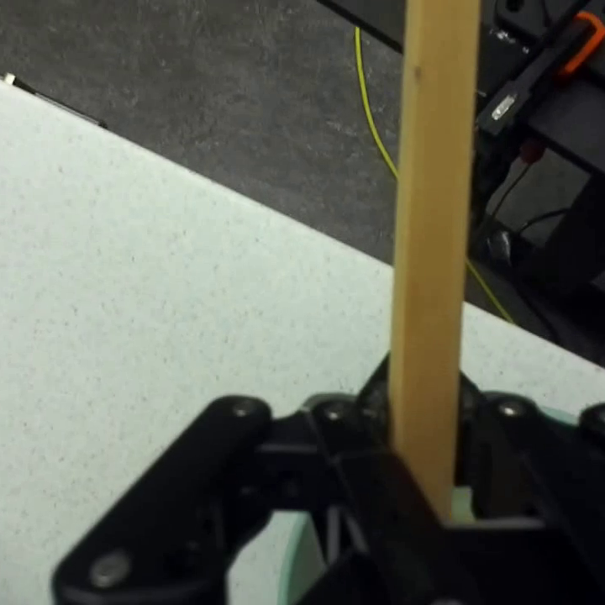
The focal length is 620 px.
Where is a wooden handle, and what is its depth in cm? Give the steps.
Pixel: (434, 423)
Edge pixels: (394, 256), (464, 260)
Apparent size = sqrt((464 - 394)**2 + (260 - 256)**2) = 70 px
True size ~ 1.5 cm
Distance = focal length * true size / apparent size = 620 * 1.5 / 70 = 13.3 cm
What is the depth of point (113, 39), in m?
1.418
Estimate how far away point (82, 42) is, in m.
1.436
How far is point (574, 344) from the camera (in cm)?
108.4
